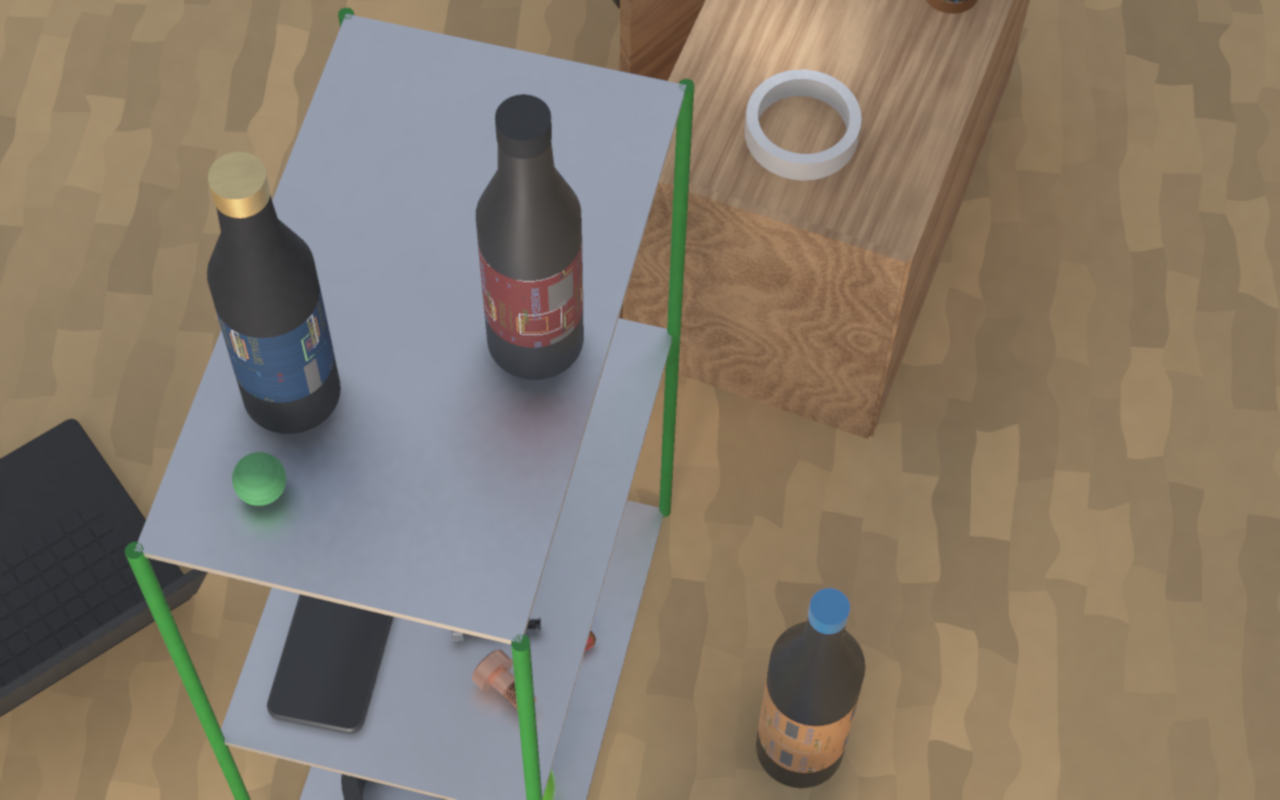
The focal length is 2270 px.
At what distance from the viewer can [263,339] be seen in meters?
1.265

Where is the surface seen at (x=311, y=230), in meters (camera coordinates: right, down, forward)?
(-0.208, -0.107, 1.434)

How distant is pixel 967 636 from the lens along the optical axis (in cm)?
200.3

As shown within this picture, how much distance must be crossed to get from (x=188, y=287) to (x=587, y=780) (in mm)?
626

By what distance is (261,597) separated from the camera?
2012 millimetres

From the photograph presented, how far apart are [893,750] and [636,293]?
0.461 m

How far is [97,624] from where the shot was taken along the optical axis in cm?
198.4

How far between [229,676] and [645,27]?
2.345ft

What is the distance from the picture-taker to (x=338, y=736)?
5.278 ft

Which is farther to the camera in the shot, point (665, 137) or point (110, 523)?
point (110, 523)

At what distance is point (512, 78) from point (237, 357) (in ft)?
1.012

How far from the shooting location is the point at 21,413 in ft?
6.882

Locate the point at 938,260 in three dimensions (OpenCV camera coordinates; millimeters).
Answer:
(285, -133, 2165)

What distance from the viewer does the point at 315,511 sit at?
4.396ft

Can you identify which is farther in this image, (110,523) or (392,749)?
(110,523)

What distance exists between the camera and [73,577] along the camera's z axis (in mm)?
2006

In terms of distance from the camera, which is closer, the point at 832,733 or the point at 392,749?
the point at 392,749

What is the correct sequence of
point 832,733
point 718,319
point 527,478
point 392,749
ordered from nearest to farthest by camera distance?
point 527,478 → point 392,749 → point 832,733 → point 718,319

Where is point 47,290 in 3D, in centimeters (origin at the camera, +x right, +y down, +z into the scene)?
(-56.5, -10.4, 216.2)

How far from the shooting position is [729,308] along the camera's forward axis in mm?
1990

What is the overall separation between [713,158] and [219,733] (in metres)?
0.630

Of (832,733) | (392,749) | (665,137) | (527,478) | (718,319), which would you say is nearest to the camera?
(527,478)

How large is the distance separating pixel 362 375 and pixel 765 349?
70.2 cm
